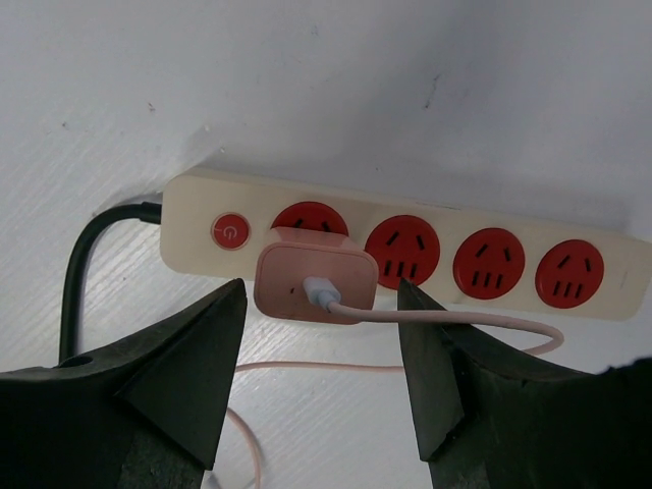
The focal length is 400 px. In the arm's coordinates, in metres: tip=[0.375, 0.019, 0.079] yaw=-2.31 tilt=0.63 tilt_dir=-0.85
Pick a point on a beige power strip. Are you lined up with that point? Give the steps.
Beige power strip: pixel (202, 196)
Spot straight below the gripper: (319, 292)
Gap right in the image ≈ -0.049 m
Gap up in the image ≈ 0.032 m
Image right, in the arm's axes = (cos(yaw), sin(yaw)) = (cos(-2.31), sin(-2.31)) = (-0.674, -0.739)
Image up, in the arm's axes = (-sin(yaw), cos(yaw)) = (0.739, -0.674)
Move = gap right · image right + gap up · image up = -0.049 · (-0.674, -0.739) + 0.032 · (0.739, -0.674) = (0.057, 0.015) m
Target = tip + move = (0.375, 0.019) + (0.057, 0.015) = (0.432, 0.034) m
Length of the move = √(0.057² + 0.015²) = 0.059 m
Lined up (within 0.02 m)? 0.059 ≥ 0.02, so no
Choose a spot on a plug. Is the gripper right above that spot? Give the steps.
Plug: pixel (295, 255)
Spot straight below the gripper: (319, 292)
Gap right in the image ≈ -0.008 m
Gap up in the image ≈ 0.017 m
Image right, in the arm's axes = (cos(yaw), sin(yaw)) = (cos(-2.31), sin(-2.31)) = (-0.674, -0.739)
Image up, in the arm's axes = (-sin(yaw), cos(yaw)) = (0.739, -0.674)
Move = gap right · image right + gap up · image up = -0.008 · (-0.674, -0.739) + 0.017 · (0.739, -0.674) = (0.018, -0.006) m
Target = tip + move = (0.375, 0.019) + (0.018, -0.006) = (0.393, 0.013) m
Length of the move = √(0.018² + (-0.006)²) = 0.019 m
Lined up (within 0.02 m)? 0.019 < 0.02, so yes
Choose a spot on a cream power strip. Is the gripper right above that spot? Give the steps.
Cream power strip: pixel (465, 255)
Spot straight below the gripper: (319, 292)
Gap right in the image ≈ 0.072 m
Gap up in the image ≈ 0.001 m
Image right, in the arm's axes = (cos(yaw), sin(yaw)) = (cos(-2.31), sin(-2.31)) = (-0.674, -0.739)
Image up, in the arm's axes = (-sin(yaw), cos(yaw)) = (0.739, -0.674)
Move = gap right · image right + gap up · image up = 0.072 · (-0.674, -0.739) + 0.001 · (0.739, -0.674) = (-0.048, -0.054) m
Target = tip + move = (0.375, 0.019) + (-0.048, -0.054) = (0.327, -0.035) m
Length of the move = √((-0.048)² + (-0.054)²) = 0.072 m
Lined up (within 0.02 m)? 0.072 ≥ 0.02, so no
